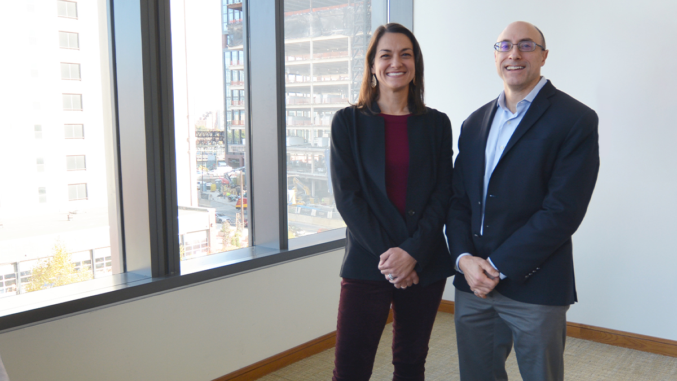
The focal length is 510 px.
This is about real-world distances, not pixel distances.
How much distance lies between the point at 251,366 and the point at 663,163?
2.69 meters

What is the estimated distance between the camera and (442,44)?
3867mm

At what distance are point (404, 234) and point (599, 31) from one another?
7.61 feet

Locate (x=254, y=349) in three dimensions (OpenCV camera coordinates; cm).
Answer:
(-46, 87, 279)

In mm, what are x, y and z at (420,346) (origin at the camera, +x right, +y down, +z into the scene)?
(300, 571, 1861)

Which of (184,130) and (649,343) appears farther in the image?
(649,343)

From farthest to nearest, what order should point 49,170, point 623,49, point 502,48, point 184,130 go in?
point 623,49 → point 184,130 → point 49,170 → point 502,48

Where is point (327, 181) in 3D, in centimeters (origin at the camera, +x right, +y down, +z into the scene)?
(-8, -6, 356)

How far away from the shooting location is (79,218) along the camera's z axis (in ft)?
7.50

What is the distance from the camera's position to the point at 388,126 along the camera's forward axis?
1846 millimetres

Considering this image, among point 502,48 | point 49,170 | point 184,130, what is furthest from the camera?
point 184,130

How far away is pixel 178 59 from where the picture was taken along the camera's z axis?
262 cm

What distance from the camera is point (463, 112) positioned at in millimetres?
3820

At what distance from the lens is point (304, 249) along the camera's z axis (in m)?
3.09

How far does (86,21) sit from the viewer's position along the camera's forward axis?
7.55ft

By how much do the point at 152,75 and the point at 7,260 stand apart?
0.97m

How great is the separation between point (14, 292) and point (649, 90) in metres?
3.51

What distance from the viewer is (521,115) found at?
1.67 meters

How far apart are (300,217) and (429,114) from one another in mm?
1696

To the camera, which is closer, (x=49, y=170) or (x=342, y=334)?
(x=342, y=334)

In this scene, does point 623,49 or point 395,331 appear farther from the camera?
point 623,49

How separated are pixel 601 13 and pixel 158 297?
307 centimetres

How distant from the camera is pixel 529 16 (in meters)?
3.46
